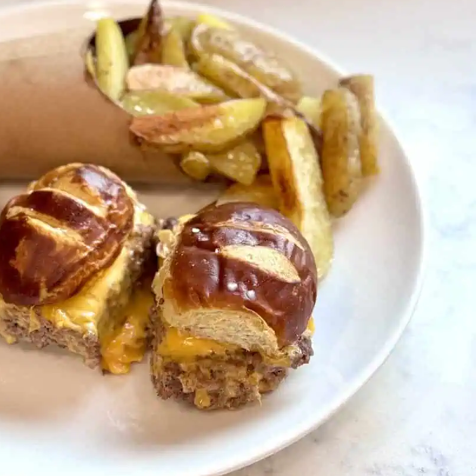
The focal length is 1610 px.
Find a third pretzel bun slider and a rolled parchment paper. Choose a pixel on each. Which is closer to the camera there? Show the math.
Third pretzel bun slider: pixel (230, 305), depth ≈ 55.6 cm
Rolled parchment paper: pixel (29, 112), depth ≈ 65.5 cm
Compare the depths: 55.6 < 65.5
Closer: third pretzel bun slider
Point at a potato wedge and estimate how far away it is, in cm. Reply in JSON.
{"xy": [300, 184], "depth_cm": 61.9}
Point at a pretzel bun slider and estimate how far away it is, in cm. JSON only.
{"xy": [72, 268], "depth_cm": 58.3}
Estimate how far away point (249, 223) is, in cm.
58.0
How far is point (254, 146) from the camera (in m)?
0.638
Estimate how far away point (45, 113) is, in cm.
65.3
